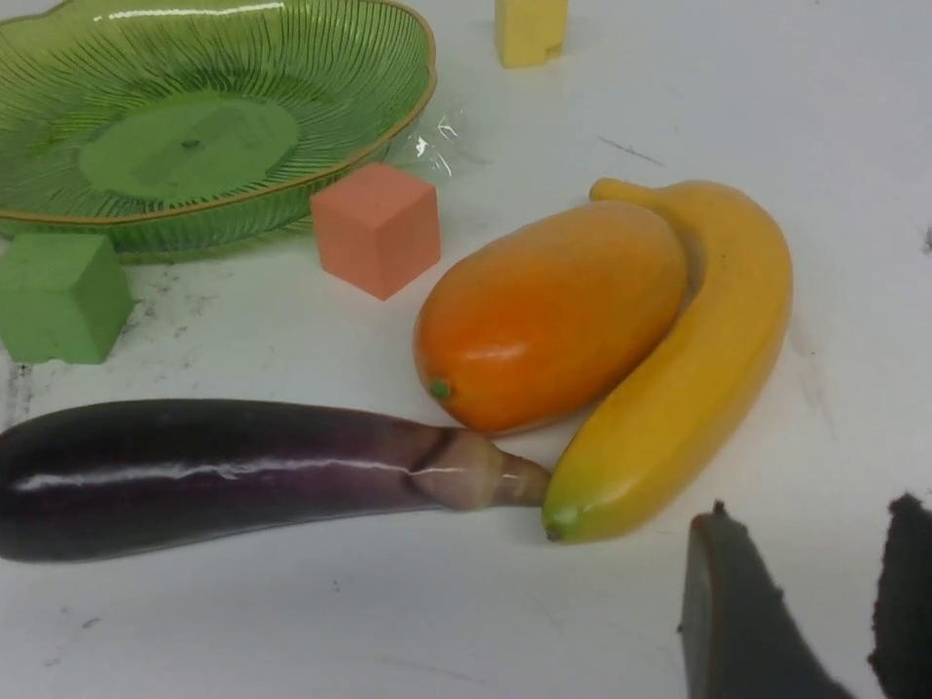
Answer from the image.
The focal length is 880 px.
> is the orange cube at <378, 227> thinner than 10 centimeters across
Yes
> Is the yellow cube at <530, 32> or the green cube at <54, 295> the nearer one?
The green cube
